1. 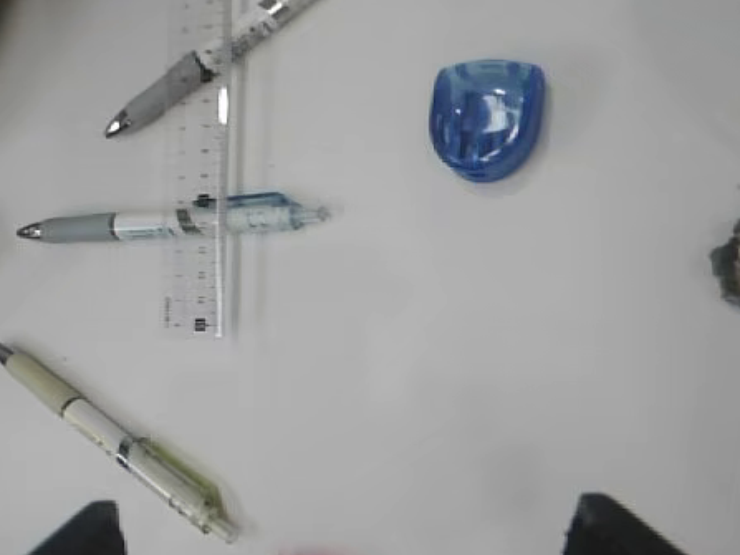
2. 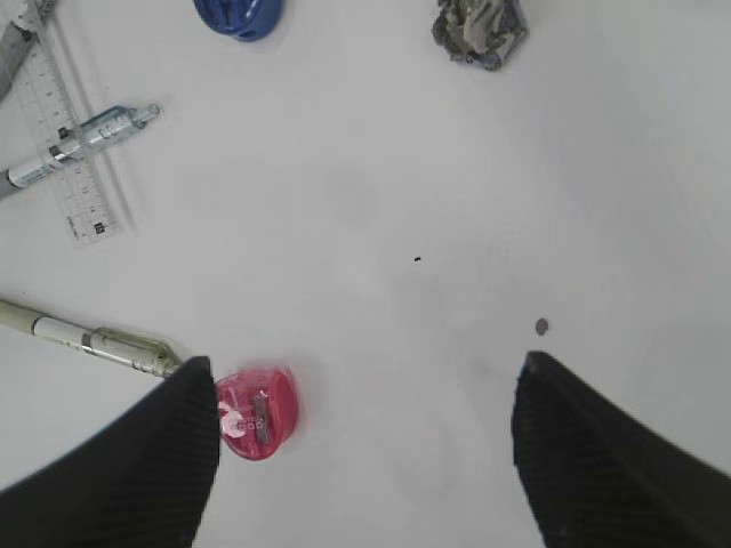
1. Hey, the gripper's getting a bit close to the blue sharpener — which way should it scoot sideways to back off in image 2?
Right
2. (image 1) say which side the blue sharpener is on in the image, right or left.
Right
